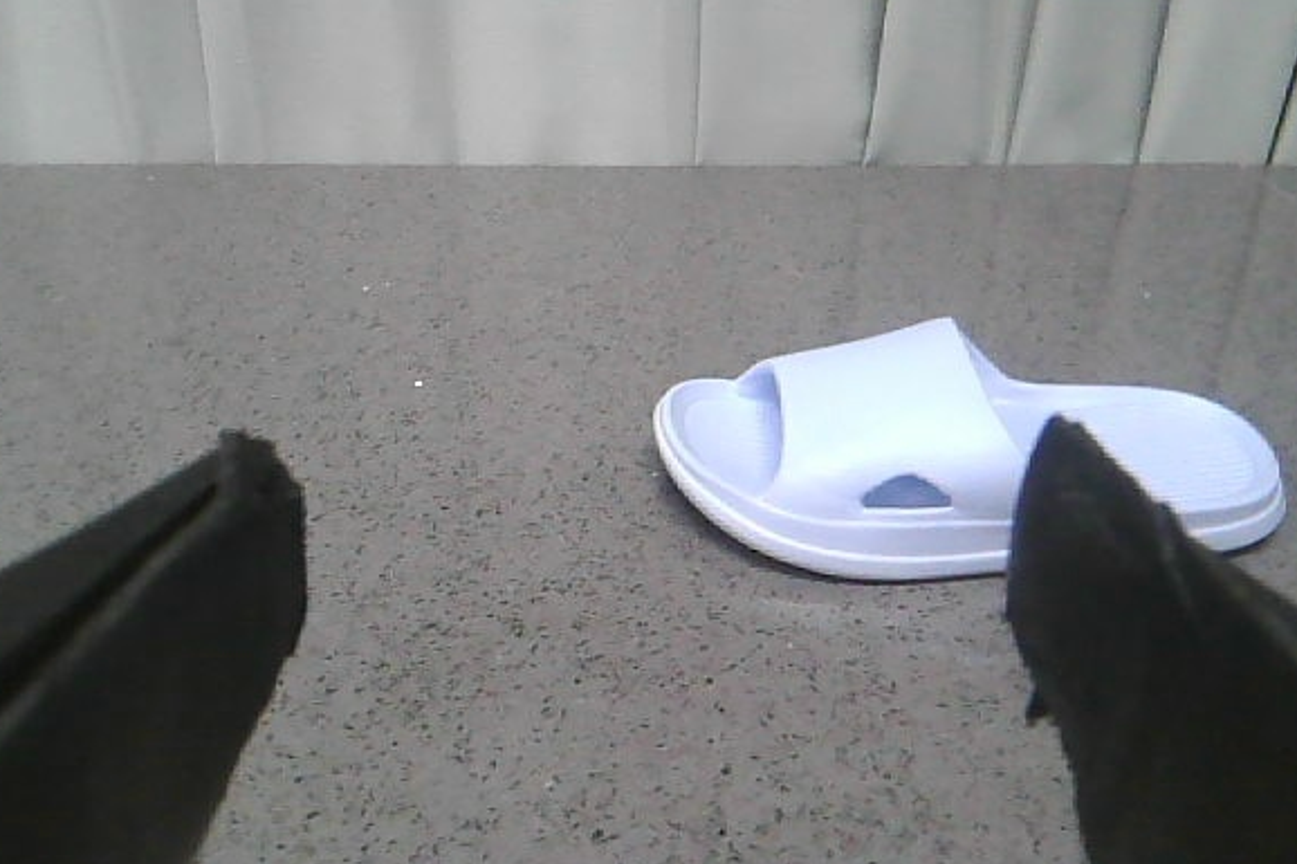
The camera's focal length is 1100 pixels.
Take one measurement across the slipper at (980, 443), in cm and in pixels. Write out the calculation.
True size ~ 22.4 cm
Opposite edges: (672, 474), (1242, 418)
Apparent size = sqrt((1242 - 672)**2 + (474 - 418)**2) = 573 px
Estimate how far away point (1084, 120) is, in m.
0.762
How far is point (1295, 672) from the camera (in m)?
0.070
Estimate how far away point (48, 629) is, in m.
0.068
